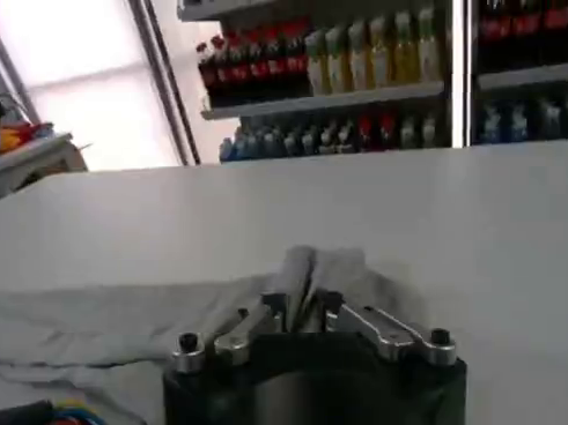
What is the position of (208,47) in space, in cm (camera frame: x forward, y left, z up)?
(145.7, 28.3, 62.0)

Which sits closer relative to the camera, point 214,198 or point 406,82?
point 214,198

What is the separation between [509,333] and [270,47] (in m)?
1.274

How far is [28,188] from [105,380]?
0.716 metres

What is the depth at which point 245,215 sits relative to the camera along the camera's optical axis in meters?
0.483

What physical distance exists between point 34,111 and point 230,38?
2090 millimetres

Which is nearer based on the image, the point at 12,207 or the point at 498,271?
the point at 498,271

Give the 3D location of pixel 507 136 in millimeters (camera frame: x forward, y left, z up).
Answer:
(1164, -689, 233)

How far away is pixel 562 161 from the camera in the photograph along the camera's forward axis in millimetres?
434

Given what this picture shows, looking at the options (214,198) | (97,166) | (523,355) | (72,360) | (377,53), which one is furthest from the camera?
(97,166)

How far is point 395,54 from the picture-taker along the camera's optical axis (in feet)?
3.901

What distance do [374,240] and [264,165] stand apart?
29.9 cm

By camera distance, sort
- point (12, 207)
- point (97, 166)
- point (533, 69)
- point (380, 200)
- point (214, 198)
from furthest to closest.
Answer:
point (97, 166) → point (533, 69) → point (12, 207) → point (214, 198) → point (380, 200)

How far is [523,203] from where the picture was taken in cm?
37.5

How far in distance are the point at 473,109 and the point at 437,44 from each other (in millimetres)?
225

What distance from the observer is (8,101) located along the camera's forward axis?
279.7 cm

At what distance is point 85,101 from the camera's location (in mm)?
2574

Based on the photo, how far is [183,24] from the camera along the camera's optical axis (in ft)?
6.738

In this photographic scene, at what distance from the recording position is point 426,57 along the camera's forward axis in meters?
1.148

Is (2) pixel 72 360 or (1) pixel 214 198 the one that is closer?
(2) pixel 72 360

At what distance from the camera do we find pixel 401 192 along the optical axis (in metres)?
0.448

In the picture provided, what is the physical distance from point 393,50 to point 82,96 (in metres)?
2.179

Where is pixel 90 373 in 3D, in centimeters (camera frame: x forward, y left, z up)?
(27.6, 14.0, -11.7)
